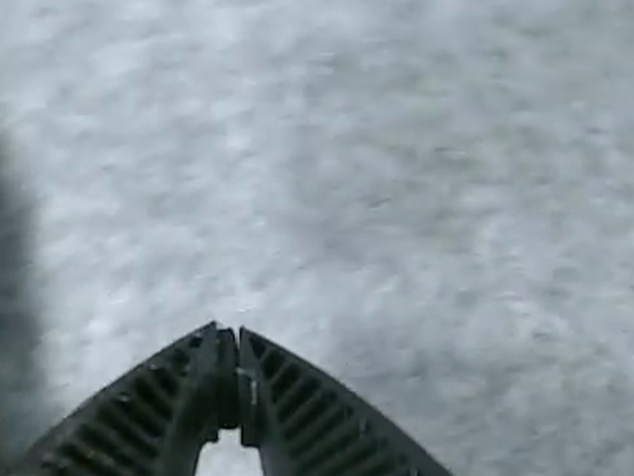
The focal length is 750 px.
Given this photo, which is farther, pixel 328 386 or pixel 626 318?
pixel 626 318

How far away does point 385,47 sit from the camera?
5.72 inches

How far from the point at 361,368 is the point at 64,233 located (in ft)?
0.216

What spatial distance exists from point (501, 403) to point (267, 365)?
0.205 feet

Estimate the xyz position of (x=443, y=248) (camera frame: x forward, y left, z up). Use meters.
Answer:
(0.154, -0.025, -0.002)

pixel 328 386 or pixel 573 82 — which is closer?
pixel 328 386

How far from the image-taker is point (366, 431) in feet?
0.342

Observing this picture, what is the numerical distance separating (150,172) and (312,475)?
2.83 inches

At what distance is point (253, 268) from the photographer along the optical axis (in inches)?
5.93

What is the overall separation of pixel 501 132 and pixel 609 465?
7.6 centimetres

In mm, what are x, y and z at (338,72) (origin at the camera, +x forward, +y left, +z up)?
(145, -4, 32)

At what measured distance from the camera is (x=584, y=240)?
0.513 ft

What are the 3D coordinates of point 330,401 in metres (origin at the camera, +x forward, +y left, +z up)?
(0.111, -0.002, -0.024)

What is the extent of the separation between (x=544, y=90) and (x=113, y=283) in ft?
0.304

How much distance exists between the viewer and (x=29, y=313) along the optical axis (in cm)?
14.8

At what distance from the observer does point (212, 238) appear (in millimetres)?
149

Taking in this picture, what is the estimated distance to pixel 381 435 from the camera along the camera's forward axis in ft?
0.339

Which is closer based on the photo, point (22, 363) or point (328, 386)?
point (328, 386)

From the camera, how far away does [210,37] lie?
0.142 m

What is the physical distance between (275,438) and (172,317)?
0.172 ft

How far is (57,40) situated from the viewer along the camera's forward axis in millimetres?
139
